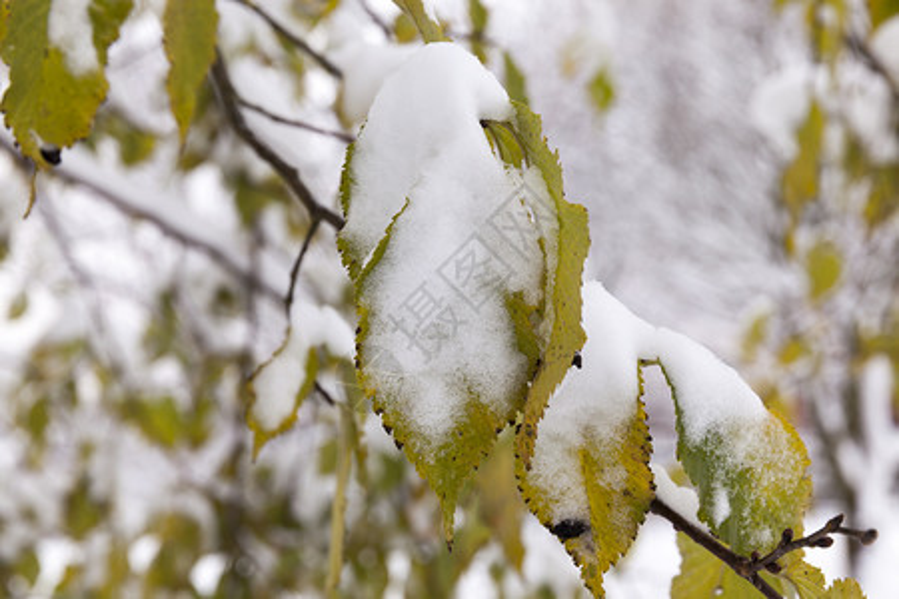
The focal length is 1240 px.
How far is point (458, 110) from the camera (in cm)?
24.2
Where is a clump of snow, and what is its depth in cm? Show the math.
Location: (442, 240)
Endpoints: (434, 44), (438, 440)
Span in pixels = √((438 − 434)² + (440 − 44)²) = 396 px
Real span ≈ 7.4 cm
Depth = focal length × real span / span in pixels = 1240 × 7.4 / 396 = 23.2 cm
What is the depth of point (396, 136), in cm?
25.1
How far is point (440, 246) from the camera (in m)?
0.229
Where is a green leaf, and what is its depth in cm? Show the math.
Location: (556, 286)
Endpoints: (524, 470), (540, 122)
Span in pixels = √((540 − 524)² + (470 − 122)²) = 348 px
Real span ≈ 6.3 cm
Depth = focal length × real span / span in pixels = 1240 × 6.3 / 348 = 22.4 cm
